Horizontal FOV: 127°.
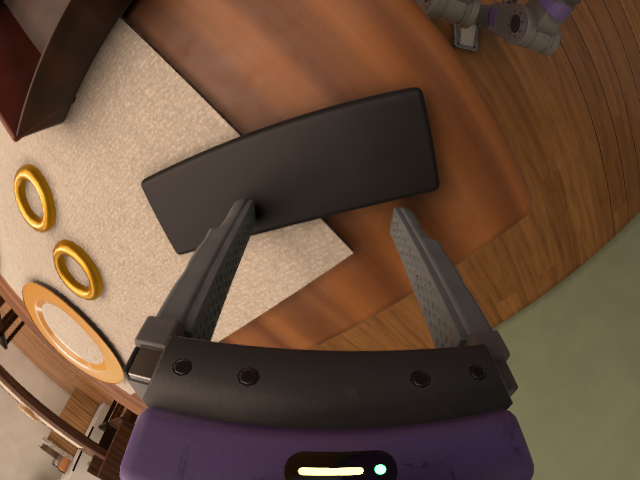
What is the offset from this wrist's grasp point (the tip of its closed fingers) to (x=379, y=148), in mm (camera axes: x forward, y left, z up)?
(-24, -29, 34)

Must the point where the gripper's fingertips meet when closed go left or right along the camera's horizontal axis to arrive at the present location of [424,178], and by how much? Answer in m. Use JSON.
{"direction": "right", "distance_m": 0.055}

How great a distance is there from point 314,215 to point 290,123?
54 mm

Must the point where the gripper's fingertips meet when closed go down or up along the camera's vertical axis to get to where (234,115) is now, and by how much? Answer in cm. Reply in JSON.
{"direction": "up", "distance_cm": 5.8}

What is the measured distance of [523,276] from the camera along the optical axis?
1.150 meters

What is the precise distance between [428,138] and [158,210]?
0.170 meters

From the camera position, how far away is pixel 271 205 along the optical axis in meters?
0.163

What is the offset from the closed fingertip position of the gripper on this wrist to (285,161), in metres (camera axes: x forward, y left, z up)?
(-0.018, 0.021, 0.028)

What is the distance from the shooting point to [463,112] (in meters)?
0.141

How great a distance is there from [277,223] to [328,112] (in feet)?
0.231

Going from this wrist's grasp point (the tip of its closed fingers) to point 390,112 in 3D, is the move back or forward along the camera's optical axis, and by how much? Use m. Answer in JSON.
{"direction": "back", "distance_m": 0.035}

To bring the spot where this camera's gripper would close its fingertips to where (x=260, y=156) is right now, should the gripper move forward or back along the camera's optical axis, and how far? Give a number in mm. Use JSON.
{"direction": "back", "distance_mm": 19}

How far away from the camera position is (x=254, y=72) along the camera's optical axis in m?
0.138

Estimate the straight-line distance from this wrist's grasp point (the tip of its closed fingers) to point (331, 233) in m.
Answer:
0.016

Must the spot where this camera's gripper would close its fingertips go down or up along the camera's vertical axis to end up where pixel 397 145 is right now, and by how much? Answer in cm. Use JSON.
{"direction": "up", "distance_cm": 3.5}

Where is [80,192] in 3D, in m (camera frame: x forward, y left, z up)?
(0.173, 0.193, 0.038)

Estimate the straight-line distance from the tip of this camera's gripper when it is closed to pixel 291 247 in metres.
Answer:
0.034

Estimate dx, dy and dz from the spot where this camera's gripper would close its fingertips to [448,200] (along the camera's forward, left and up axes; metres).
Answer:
(0.001, -0.079, 0.011)

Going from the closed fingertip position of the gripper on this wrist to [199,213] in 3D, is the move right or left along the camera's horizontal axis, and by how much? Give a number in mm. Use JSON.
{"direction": "left", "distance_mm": 77}

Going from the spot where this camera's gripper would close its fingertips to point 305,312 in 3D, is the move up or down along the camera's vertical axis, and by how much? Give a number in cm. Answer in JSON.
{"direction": "down", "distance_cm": 7.2}
